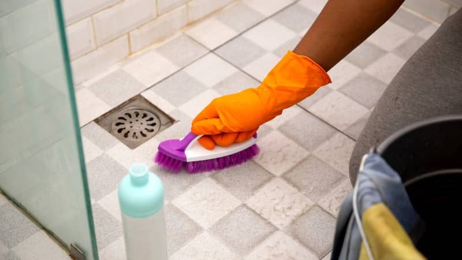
[request] Give me the depth of the surface at (328, 15).
[reply] The camera is 5.1 feet from the surface at (328, 15).
[request] If I'm looking through this camera, how far away is the white brush body at (215, 152)?
[reply] The camera is 5.4 feet from the white brush body at (215, 152).
[request] Along the viewing direction, how far away is the brush bristles at (207, 163)?
[reply] 5.5 feet or so.
[request] What's the depth of the metal drain cover at (135, 125) in this frame?
[reply] I'd estimate 5.7 feet.
[request] what depth is the surface at (458, 215) at
[reply] Roughly 4.0 feet from the viewpoint.
[request] What's the depth to the orange rubber glove at (258, 101)?
[reply] 5.3 feet or so.
